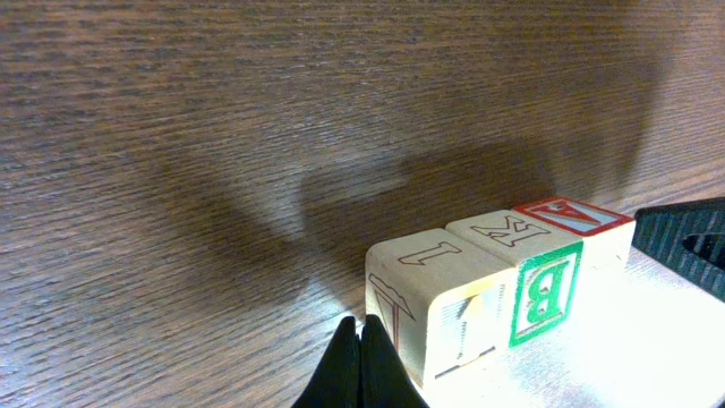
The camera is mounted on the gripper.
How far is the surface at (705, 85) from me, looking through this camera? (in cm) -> approximately 18.4 cm
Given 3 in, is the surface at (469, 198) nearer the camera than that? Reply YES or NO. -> NO
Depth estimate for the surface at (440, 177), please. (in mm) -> approximately 116 mm
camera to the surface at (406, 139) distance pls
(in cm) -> approximately 10.6 cm
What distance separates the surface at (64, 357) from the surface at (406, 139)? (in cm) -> approximately 9.7 cm
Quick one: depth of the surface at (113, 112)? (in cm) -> approximately 7.1 cm
